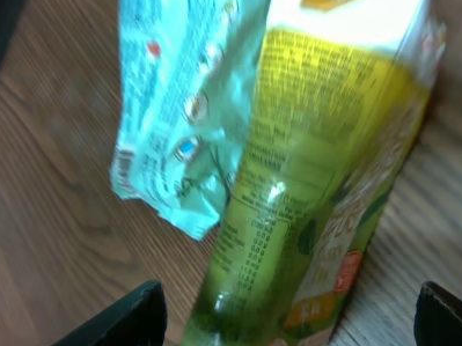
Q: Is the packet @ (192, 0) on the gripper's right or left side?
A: Left, as far as I can tell.
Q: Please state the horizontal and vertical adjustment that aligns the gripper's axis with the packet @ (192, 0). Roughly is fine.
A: Move the gripper 4 centimeters to the left and 7 centimeters up.
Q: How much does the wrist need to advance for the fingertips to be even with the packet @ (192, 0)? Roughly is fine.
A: Close to 9 centimeters.
